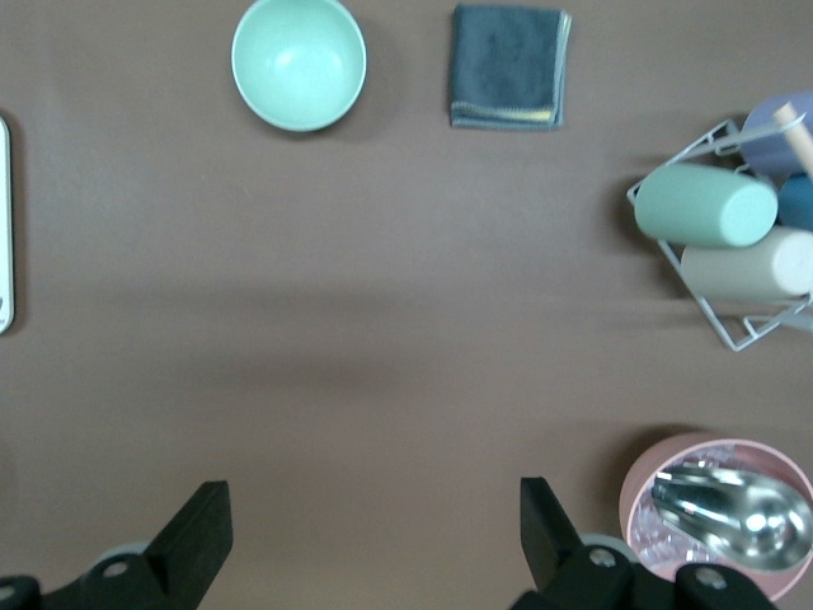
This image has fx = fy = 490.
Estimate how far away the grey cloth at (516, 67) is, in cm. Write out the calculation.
Real size: about 12.1 cm
Endpoints: (451, 63), (564, 71)
Apparent size = sqrt((564 - 451)^2 + (71 - 63)^2) = 113 px
Distance from the camera = focal length * real size / apparent size = 490 * 12.1 / 113 = 52.5 cm
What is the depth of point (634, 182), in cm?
54.7
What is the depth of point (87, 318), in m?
0.580
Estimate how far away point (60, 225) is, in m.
0.566
